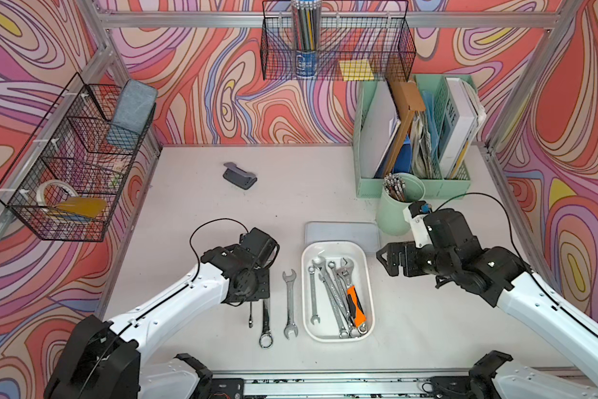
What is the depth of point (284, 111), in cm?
116.0
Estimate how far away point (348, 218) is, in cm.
104.1
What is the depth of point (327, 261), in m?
0.943
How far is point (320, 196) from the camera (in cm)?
108.7
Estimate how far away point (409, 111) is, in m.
0.833
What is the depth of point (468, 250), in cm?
59.1
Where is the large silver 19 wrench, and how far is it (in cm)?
(320, 263), 93.7 cm
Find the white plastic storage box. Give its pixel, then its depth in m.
(362, 255), 0.892 m
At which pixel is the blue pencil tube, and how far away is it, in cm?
(306, 27), 77.0 cm
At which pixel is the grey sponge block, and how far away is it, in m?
(137, 101), 0.823 m
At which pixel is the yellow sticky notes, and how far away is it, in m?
(360, 68), 0.927 m
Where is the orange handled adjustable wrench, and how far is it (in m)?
(360, 325), 0.820 m
